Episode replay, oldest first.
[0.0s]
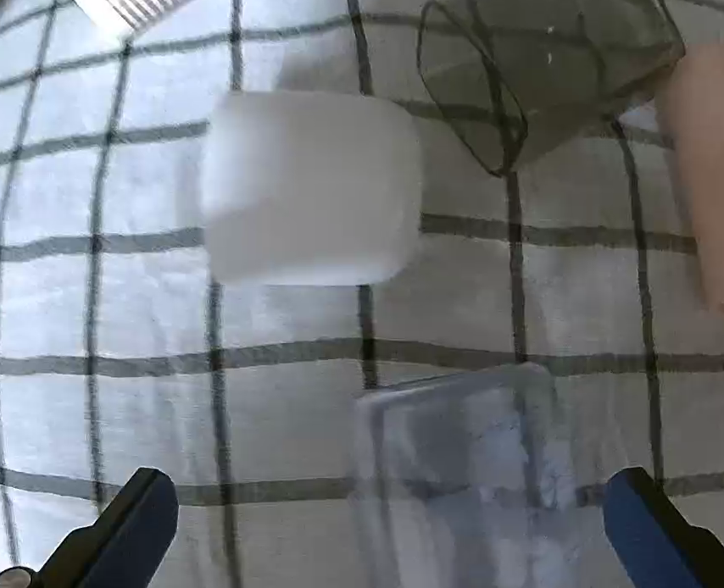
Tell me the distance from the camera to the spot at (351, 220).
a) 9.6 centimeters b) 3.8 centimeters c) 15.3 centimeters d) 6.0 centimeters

c)

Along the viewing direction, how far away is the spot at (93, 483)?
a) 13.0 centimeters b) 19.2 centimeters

b)

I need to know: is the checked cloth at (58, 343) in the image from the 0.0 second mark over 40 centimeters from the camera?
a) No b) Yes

a)

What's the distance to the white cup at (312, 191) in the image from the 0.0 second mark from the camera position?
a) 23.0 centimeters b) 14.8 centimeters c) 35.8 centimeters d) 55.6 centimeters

b)

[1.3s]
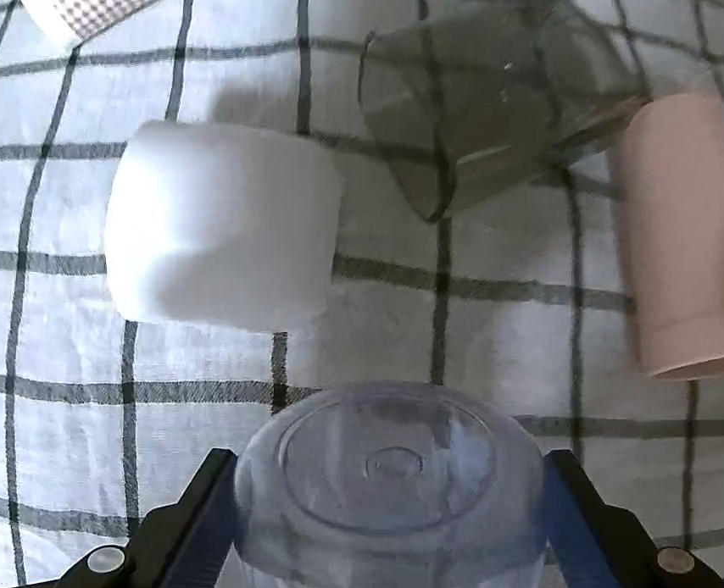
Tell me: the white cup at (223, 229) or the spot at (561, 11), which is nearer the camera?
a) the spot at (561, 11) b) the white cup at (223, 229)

b)

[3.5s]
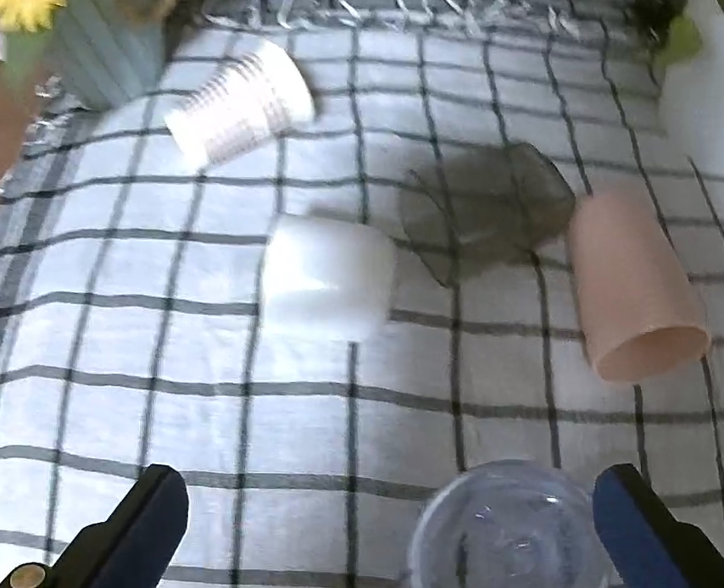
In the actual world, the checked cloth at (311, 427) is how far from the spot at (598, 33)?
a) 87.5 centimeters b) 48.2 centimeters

b)

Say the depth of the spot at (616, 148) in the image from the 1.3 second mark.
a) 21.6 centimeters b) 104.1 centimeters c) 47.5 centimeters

a)

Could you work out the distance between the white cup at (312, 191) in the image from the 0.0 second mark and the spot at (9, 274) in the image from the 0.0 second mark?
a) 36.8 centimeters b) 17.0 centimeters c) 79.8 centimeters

b)

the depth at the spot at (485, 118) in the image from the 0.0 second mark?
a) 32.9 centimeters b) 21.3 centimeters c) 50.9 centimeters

b)

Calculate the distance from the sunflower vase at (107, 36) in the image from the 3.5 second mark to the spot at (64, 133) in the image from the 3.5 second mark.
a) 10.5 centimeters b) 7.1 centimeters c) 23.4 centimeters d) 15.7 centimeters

a)

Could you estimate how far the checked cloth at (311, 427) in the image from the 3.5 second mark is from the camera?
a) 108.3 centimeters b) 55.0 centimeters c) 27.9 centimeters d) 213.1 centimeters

c)

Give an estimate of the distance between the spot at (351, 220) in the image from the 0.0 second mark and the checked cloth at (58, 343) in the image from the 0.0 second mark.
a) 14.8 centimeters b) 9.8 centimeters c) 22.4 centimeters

a)

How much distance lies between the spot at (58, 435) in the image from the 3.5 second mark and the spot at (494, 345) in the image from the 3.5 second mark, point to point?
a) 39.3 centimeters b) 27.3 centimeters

b)

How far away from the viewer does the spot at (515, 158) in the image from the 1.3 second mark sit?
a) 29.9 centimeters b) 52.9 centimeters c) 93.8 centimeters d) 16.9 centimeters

d)

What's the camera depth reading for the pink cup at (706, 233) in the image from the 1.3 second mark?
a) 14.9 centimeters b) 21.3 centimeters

a)

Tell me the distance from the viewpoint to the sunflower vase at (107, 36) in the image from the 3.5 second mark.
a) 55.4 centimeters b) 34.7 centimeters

b)

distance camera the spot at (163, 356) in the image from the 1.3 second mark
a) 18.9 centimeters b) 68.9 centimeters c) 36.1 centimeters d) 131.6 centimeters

a)

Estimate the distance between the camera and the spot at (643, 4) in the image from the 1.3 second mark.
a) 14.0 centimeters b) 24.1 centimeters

b)

